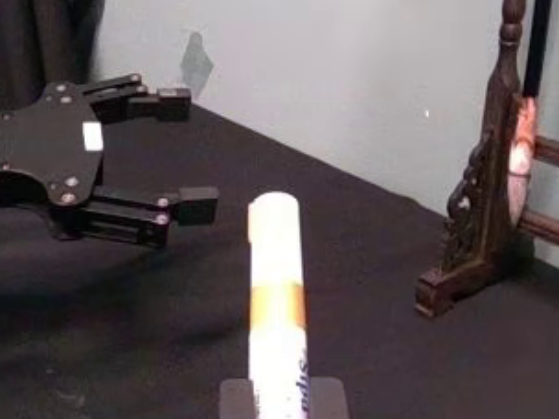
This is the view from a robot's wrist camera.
> From the camera, how far is pixel (x=433, y=261) in mm? Digits only.
492
> Length of the straight line joining pixel (x=536, y=318) and pixel (x=72, y=26) in mm? Digits only.
725
> Pixel (x=91, y=386) closer than 200 millimeters to the lens? Answer yes or no.
no
> In the actual world, pixel (x=433, y=261) is how far from pixel (x=319, y=234) in mm? Digits only.
84
> In terms of distance from the camera, by what margin does pixel (x=72, y=26) exceed pixel (x=319, y=234) in mm? Digits only.
409
> depth from camera for pixel (x=339, y=101)
Use mm. Digits only.
620
